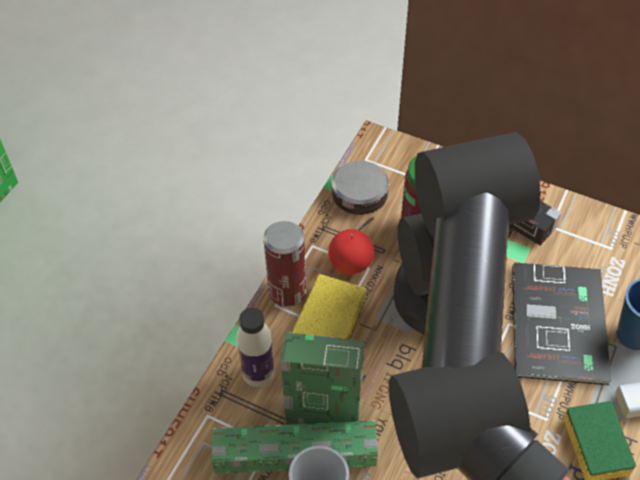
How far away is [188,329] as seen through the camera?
6.794ft

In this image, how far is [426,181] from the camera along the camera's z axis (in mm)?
1035

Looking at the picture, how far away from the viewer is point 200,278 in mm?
2153

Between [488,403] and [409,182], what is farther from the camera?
[409,182]

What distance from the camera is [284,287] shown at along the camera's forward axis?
1.240m

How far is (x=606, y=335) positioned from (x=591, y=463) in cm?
19.8

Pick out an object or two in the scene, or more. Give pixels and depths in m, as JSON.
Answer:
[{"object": "bottle", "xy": [255, 348], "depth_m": 1.132}]

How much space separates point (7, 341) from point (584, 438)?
137.4 centimetres

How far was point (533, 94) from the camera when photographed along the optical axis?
5.045 ft

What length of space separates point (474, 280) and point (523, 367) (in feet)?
1.027

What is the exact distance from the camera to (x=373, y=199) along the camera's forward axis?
135.5 centimetres

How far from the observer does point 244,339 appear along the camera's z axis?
112.7 cm

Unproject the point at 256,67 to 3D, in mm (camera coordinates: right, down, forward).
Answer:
(-177, -480, 2577)

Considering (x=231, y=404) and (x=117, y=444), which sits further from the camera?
(x=117, y=444)

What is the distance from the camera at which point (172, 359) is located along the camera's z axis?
2.025 metres

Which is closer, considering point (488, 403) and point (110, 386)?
point (488, 403)

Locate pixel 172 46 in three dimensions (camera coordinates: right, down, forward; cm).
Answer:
(-41.9, -55.0, 263.1)

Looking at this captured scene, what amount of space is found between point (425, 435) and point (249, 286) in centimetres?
130.6
